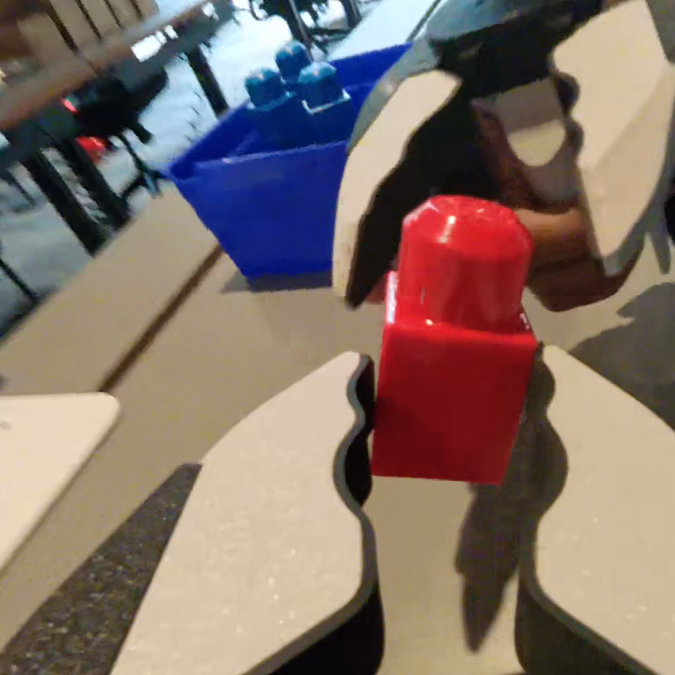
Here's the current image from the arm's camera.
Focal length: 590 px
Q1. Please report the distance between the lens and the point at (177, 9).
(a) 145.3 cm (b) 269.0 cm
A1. b

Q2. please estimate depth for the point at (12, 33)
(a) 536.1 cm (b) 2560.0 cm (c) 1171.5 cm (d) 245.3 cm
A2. d

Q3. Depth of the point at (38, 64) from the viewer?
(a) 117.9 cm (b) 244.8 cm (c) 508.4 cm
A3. b

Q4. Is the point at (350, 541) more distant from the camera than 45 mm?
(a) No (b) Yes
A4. b

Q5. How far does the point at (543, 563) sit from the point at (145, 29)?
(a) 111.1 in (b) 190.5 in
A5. a

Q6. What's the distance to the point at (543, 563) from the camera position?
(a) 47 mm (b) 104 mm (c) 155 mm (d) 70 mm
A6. d

